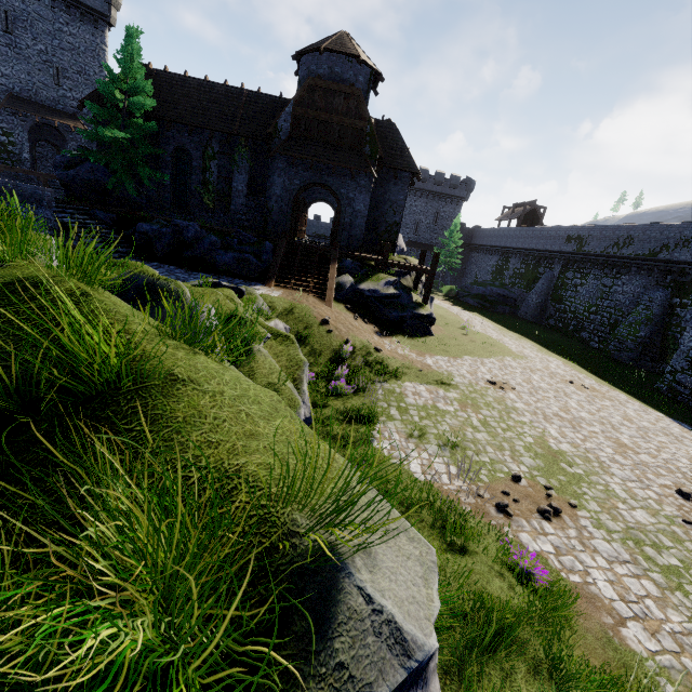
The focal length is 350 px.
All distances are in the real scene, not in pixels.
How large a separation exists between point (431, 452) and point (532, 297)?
35.7 meters

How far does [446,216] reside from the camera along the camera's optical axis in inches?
2205

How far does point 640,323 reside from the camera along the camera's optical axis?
25.4 meters

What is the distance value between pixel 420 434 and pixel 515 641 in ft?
19.3

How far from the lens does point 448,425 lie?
10.8 meters

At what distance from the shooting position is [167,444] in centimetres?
238

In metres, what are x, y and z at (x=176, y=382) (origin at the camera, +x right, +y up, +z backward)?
(-1.39, -0.30, -2.83)

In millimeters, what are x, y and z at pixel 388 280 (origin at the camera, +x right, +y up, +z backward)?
(2374, 3636, -19234)

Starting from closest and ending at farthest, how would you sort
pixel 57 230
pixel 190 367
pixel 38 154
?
pixel 190 367 → pixel 57 230 → pixel 38 154

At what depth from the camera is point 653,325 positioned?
25203 millimetres

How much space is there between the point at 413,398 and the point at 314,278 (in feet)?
31.8

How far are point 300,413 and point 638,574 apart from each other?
7216mm

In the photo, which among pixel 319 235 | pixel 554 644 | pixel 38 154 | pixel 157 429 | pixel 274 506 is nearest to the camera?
pixel 274 506

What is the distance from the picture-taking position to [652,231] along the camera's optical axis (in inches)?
1039

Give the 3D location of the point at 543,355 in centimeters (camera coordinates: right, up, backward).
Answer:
(1289, -60, -2261)

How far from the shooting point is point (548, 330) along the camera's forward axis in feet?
111

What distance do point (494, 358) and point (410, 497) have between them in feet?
46.5

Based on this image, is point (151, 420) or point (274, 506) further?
point (151, 420)

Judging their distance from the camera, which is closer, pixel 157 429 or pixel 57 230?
pixel 157 429

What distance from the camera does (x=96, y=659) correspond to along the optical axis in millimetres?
1320

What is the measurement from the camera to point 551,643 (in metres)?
4.36

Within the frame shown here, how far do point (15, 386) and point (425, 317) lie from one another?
64.7 ft
